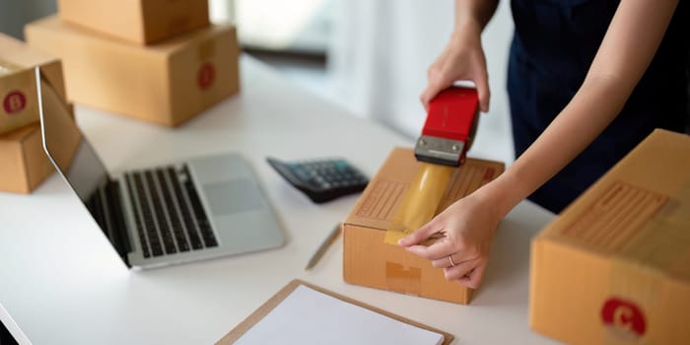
### What's the camera's distance to the calculator?
A: 4.00 metres
B: 2.72 metres
C: 1.85 metres
C: 1.85 metres

### What's the camera's distance to the laptop at (162, 197)?
A: 1.82 metres
B: 0.44 metres
C: 0.90 metres
D: 3.67 metres
A: 1.82 metres

### What's the camera's distance to the laptop keyboard?
A: 1.78 metres
B: 3.52 metres
A: 1.78 metres

